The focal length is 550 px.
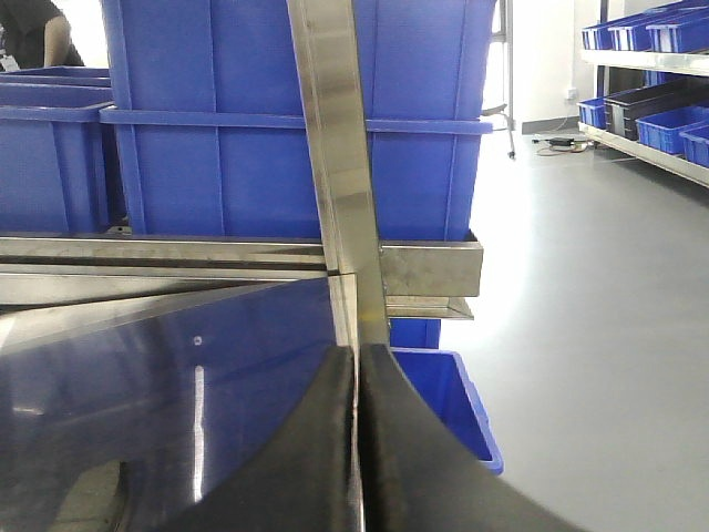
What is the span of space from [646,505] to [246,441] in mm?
1317

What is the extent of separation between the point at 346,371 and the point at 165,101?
62.5cm

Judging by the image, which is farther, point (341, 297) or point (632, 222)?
point (632, 222)

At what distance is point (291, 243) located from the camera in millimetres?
674

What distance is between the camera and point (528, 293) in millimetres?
2393

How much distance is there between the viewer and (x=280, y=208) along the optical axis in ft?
2.31

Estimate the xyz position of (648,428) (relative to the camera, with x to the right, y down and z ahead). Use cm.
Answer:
(83.8, 50.8, 157.2)

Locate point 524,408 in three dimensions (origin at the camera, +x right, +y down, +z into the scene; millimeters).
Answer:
(527, 490, 1704)

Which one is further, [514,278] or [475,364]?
[514,278]

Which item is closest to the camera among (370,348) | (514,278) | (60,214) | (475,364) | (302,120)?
(370,348)

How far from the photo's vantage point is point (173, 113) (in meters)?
0.65

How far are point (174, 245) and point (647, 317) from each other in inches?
78.33

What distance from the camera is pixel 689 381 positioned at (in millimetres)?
1736

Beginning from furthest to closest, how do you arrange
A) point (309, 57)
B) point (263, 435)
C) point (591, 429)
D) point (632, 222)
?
1. point (632, 222)
2. point (591, 429)
3. point (309, 57)
4. point (263, 435)

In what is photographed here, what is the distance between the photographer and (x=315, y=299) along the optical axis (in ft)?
1.91

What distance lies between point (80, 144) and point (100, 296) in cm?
18.7

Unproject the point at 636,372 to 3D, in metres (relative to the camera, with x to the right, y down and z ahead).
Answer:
(0.924, 0.402, 1.807)

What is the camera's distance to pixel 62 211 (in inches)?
27.57

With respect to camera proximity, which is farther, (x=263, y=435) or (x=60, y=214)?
(x=60, y=214)

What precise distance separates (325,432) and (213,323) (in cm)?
49.3

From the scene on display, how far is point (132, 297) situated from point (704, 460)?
1.50 meters

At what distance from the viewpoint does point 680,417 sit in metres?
1.59

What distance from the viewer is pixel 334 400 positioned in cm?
9.5
